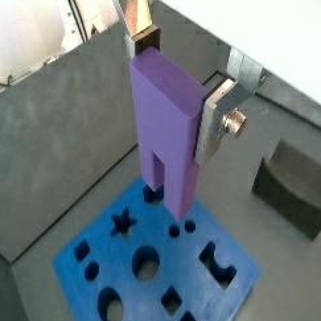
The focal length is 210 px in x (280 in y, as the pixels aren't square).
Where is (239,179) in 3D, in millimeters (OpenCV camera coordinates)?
(168, 30, 439)

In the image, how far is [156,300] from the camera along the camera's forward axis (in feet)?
0.94

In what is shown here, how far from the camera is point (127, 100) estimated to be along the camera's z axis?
1.626ft

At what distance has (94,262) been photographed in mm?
320

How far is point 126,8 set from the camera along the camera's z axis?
0.13 meters

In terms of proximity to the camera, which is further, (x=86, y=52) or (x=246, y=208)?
(x=86, y=52)

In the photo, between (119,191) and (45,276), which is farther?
(119,191)

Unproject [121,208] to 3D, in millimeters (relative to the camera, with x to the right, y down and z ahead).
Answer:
(-70, 63, 365)

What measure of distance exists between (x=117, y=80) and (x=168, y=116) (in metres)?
0.39

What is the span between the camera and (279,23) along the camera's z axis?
2.41 inches

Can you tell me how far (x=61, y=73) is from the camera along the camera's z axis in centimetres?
42.3

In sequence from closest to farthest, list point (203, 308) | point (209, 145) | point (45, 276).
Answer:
point (209, 145)
point (203, 308)
point (45, 276)

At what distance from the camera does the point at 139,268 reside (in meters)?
0.35

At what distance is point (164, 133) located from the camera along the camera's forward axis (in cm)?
14.3

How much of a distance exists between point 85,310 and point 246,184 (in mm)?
341

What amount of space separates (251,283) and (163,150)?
22.7 cm

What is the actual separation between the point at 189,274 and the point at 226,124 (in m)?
0.23

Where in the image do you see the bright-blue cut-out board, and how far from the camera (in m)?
[160,263], 0.310 m
